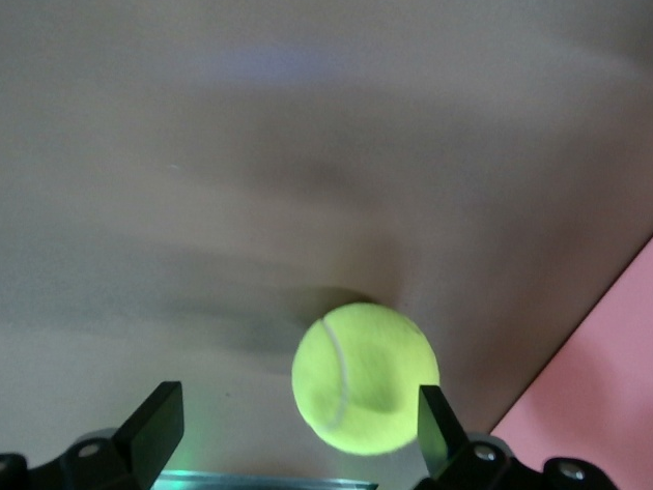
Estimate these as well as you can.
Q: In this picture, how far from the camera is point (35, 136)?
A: Approximately 137 mm.
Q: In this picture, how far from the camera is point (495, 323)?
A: Approximately 217 mm.
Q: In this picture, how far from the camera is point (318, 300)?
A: Approximately 194 mm.
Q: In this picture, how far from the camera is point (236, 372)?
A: Approximately 219 mm.
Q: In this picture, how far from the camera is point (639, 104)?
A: Approximately 152 mm.
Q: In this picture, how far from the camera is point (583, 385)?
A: Approximately 217 mm.
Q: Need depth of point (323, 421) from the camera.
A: Estimated at 170 mm.
